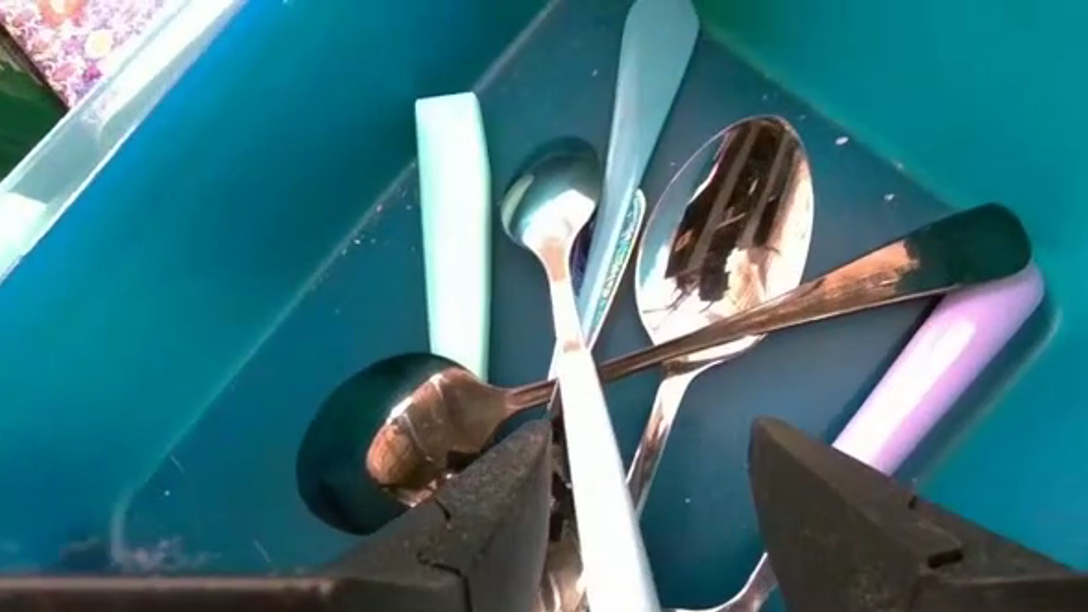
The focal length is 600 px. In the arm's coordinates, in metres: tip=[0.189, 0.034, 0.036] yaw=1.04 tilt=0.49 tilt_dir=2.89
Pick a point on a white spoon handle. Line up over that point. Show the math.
White spoon handle: pixel (601, 500)
Going straight down, the gripper lands at: (663, 433)
Offset right in the picture ≈ -0.013 m
Offset up in the picture ≈ -0.013 m
Picture right, in the arm's axes = (cos(yaw), sin(yaw)) = (cos(1.04), sin(1.04)) = (0.506, 0.862)
Picture up, in the arm's axes = (-sin(yaw), cos(yaw)) = (-0.862, 0.506)
Move = offset right × picture right + offset up × picture up = -0.013 × (0.506, 0.862) + (-0.013) × (-0.862, 0.506) = (0.005, -0.018) m
Goal = tip + move = (0.189, 0.034) + (0.005, -0.018) = (0.194, 0.016) m
Distance to move = √(0.005² + (-0.018)²) = 0.019 m
Lined up before moving (within 0.02 m)? 0.019 < 0.02, so yes
